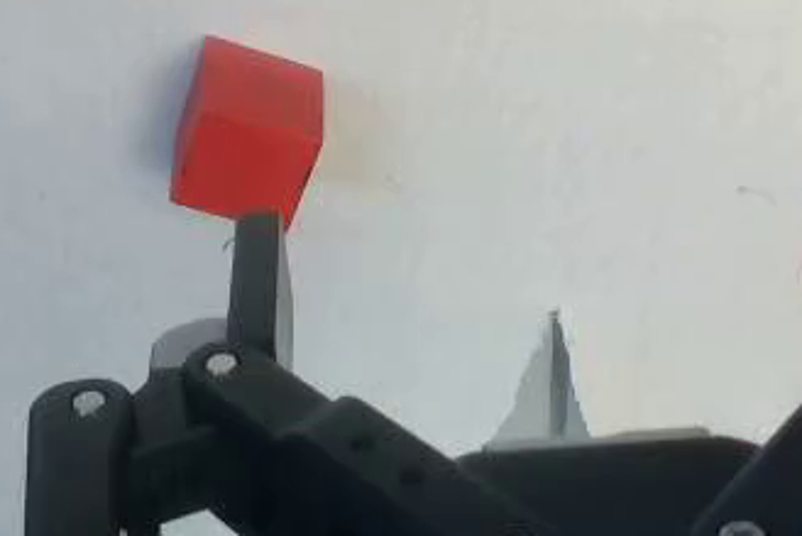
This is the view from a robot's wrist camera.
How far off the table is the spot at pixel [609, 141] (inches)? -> ~0.0 in
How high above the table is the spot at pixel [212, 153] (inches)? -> ~2.0 in
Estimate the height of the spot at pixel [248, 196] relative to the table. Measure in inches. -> ~2.0 in
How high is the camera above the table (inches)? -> ~20.7 in
